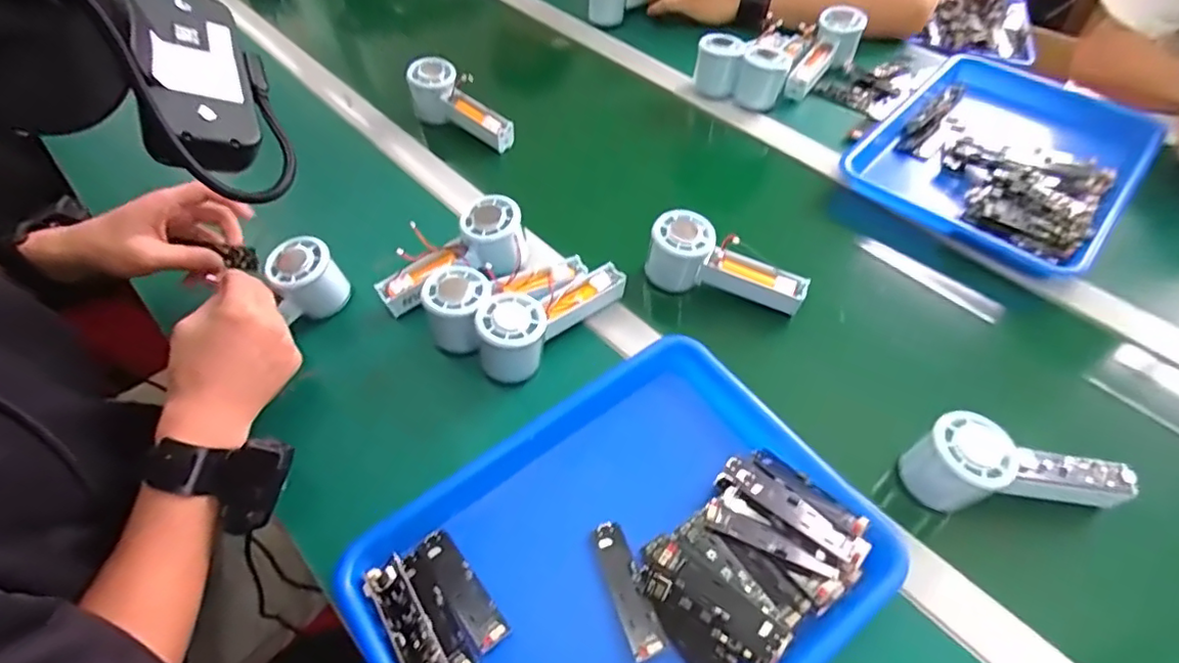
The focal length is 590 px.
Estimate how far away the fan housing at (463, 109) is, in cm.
72.2
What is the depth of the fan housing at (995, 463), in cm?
43.6
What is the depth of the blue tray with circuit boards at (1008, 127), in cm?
67.9
